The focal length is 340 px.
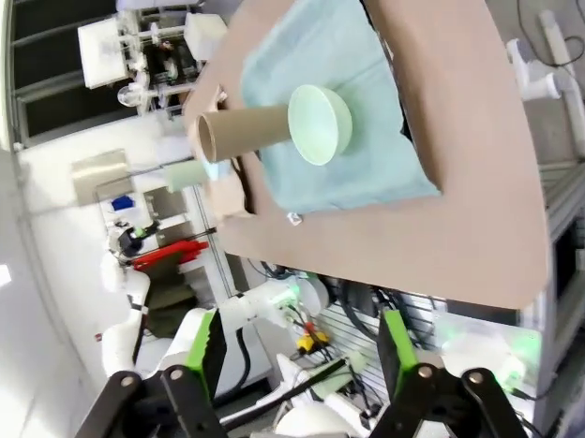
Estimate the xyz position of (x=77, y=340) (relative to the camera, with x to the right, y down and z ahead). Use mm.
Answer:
(-2834, 1580, 3647)

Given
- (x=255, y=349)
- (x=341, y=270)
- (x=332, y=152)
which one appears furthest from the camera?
(x=255, y=349)

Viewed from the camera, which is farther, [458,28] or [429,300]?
[429,300]

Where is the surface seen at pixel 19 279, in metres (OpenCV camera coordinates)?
(-2.813, 0.603, 2.652)

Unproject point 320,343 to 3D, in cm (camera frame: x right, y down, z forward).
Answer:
(9.3, 42.0, 108.8)

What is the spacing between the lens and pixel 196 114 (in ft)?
3.632

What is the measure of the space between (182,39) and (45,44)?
2100 mm

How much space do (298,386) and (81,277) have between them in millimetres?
3961

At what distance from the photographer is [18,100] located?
3030 mm

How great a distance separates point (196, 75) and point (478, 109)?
10.750ft

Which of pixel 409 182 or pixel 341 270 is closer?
pixel 409 182

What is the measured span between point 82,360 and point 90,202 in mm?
2129

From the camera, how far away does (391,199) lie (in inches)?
17.88

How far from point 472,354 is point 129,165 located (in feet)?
14.055

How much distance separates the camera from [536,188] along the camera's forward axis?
0.269 m

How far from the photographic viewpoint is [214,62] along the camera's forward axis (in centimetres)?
83.9

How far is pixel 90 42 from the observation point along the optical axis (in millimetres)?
2330

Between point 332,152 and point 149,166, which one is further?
point 149,166

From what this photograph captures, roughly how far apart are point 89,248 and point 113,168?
3.436ft

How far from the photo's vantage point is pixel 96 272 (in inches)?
148.87

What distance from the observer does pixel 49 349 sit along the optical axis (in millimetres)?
2872

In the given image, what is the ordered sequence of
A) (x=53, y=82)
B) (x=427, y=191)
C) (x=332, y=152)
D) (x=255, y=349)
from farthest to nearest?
1. (x=255, y=349)
2. (x=53, y=82)
3. (x=332, y=152)
4. (x=427, y=191)

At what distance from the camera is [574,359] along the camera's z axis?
2.480 feet
